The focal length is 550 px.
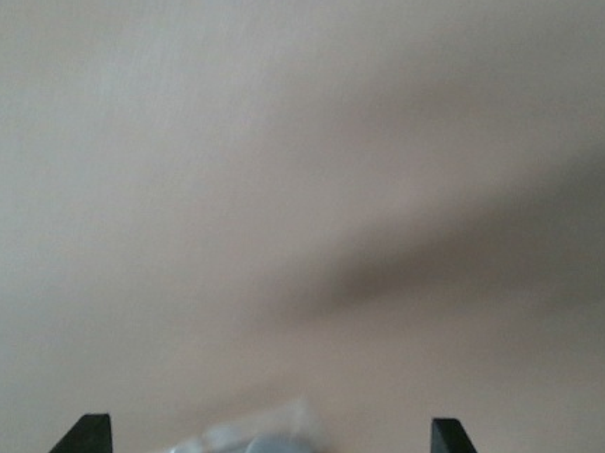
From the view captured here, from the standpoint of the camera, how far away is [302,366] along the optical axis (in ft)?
0.848

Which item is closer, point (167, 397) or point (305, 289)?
point (305, 289)

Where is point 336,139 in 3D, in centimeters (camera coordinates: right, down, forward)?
(1.4, -3.6, 22.8)

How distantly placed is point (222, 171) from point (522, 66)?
5.12 inches

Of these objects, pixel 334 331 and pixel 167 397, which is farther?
pixel 167 397

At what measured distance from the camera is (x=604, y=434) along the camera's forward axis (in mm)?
248

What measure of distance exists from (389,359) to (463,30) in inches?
5.77

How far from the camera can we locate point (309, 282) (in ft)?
0.809

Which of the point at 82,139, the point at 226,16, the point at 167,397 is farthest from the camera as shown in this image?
the point at 167,397

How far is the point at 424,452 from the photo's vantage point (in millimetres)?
262

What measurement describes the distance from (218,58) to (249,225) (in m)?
0.072

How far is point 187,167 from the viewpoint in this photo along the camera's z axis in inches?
9.44

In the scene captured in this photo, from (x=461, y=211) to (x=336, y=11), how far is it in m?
0.096

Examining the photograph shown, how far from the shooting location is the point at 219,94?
229mm

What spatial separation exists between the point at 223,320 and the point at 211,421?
57 mm

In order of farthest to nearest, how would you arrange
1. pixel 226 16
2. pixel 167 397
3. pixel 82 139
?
1. pixel 167 397
2. pixel 82 139
3. pixel 226 16

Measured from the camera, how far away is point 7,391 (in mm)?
285

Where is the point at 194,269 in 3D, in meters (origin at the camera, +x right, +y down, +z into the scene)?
(-0.050, 0.020, 0.252)

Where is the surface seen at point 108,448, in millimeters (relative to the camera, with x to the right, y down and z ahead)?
(-54, 62, 150)

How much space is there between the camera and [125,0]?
0.734ft

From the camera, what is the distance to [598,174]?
218mm

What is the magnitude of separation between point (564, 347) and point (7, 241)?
0.264 meters
